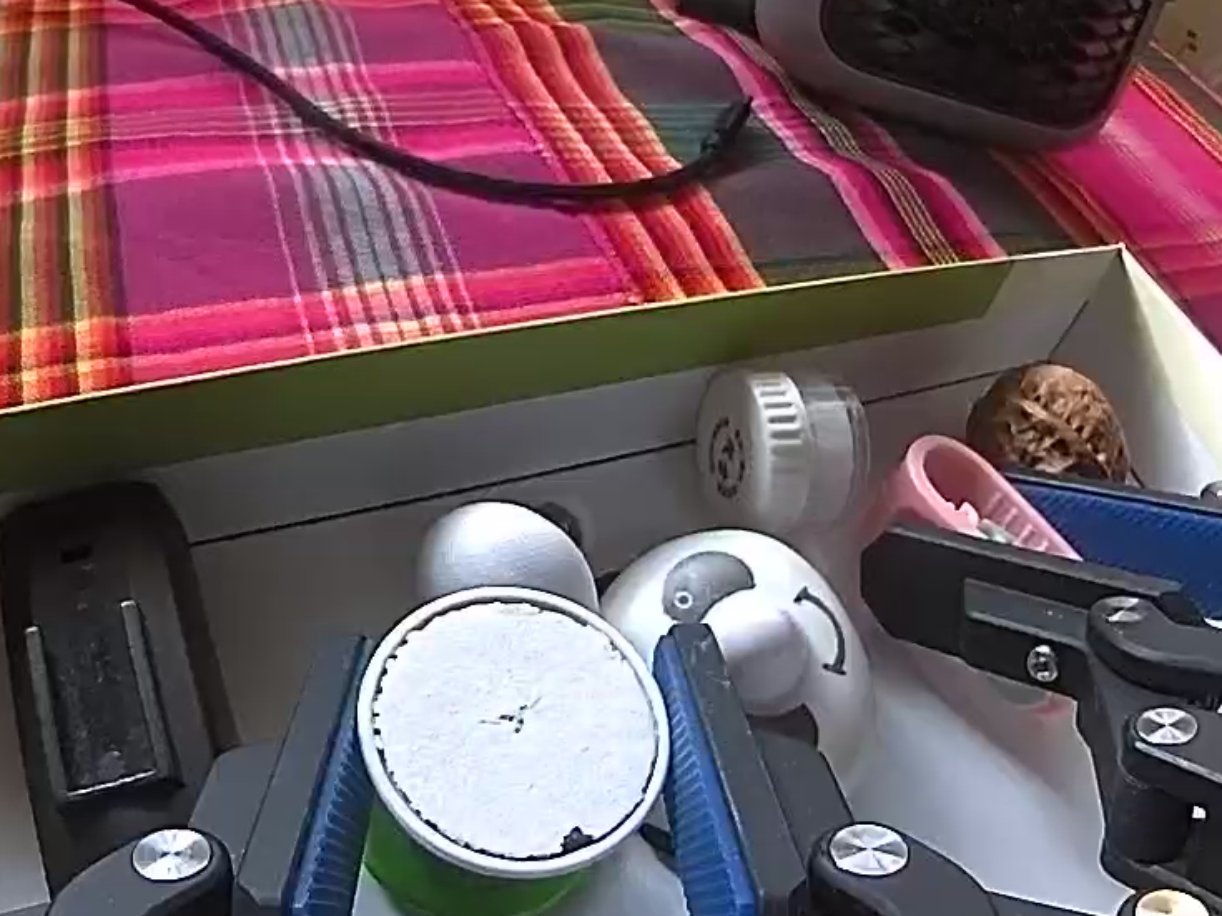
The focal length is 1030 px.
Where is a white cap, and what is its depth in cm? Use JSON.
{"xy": [777, 439], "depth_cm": 14.4}
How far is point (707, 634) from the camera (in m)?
0.115
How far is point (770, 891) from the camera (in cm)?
7.3
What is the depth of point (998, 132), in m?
0.265
